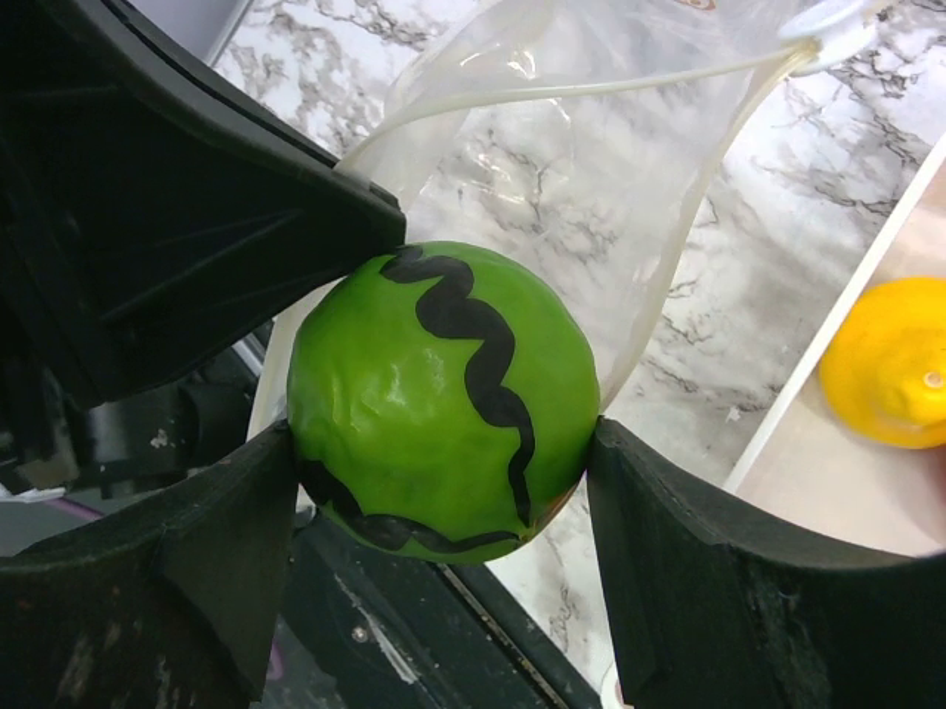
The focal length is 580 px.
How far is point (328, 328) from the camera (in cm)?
12.3
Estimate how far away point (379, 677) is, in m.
0.403
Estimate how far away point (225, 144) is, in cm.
10.1
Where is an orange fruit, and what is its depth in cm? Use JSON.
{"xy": [881, 372], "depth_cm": 22.9}
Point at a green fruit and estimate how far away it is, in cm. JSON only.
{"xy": [445, 383], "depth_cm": 11.4}
